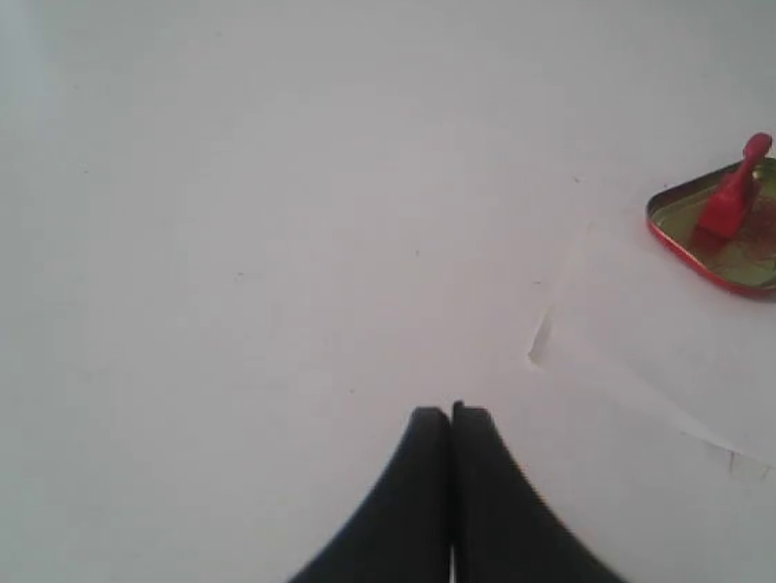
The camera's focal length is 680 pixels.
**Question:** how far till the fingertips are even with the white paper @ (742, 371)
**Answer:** About 7.1 inches.

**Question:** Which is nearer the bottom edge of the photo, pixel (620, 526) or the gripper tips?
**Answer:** Pixel (620, 526) is closer to the bottom edge than the gripper tips.

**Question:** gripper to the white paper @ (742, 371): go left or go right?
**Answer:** From what I can see, right.

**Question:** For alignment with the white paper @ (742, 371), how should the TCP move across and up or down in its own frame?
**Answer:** Move the gripper 5.4 inches to the right and 3.2 inches down.

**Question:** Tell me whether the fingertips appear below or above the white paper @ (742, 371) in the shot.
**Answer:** The fingertips appear below the white paper @ (742, 371) in the shot.

